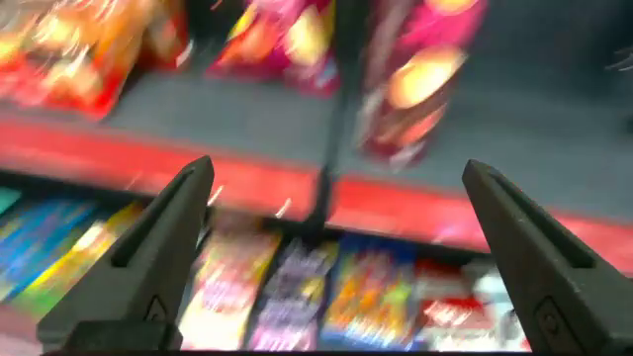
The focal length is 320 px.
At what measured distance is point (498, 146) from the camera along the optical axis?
34.0cm

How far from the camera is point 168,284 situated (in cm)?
8.6

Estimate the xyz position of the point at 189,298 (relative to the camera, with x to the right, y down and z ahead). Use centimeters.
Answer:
(-23.3, 20.6, 58.6)

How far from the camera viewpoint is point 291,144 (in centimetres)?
29.7

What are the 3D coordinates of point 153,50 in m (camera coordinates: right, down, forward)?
(-0.216, -0.177, 0.422)

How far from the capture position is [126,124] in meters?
0.29

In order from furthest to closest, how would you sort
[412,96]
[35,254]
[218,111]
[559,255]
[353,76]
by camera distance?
1. [35,254]
2. [353,76]
3. [218,111]
4. [412,96]
5. [559,255]

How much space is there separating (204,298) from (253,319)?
98 mm

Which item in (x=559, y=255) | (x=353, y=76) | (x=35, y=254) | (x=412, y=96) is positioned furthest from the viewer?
(x=35, y=254)

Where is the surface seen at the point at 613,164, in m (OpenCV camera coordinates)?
(0.313, -0.022, 0.340)

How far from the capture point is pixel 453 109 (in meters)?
0.41

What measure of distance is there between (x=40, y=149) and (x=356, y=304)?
0.51 m

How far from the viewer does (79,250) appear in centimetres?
63.1

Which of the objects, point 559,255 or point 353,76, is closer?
point 559,255

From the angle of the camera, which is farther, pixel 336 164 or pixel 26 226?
pixel 26 226

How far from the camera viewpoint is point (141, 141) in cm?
27.3

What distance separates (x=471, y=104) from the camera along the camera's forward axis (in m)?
0.43

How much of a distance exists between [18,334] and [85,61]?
0.53m

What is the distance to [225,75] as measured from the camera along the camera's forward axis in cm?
42.6

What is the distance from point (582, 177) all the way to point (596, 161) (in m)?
0.06

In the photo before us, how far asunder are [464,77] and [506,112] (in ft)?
0.33

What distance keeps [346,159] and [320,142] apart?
0.04 metres

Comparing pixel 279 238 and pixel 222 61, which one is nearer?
pixel 222 61
